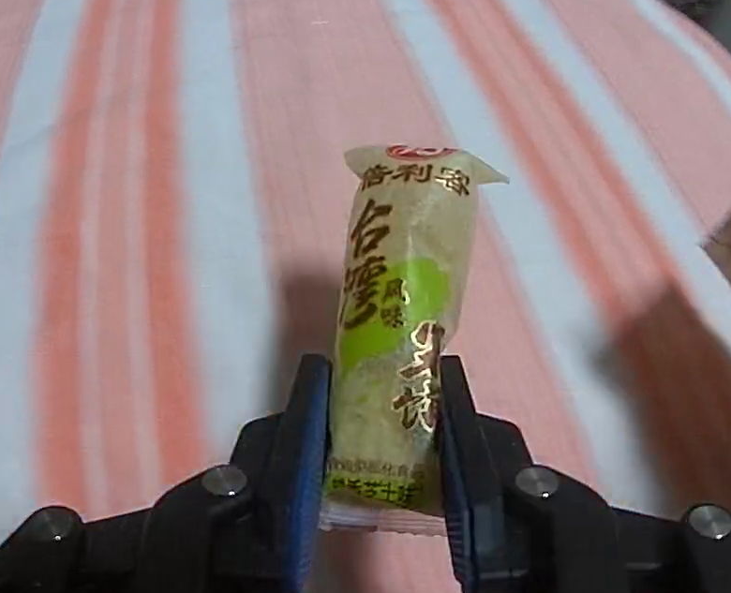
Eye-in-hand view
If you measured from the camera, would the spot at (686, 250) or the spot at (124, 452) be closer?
The spot at (124, 452)
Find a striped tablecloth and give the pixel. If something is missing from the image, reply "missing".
(13, 180)
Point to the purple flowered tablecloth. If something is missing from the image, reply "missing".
missing
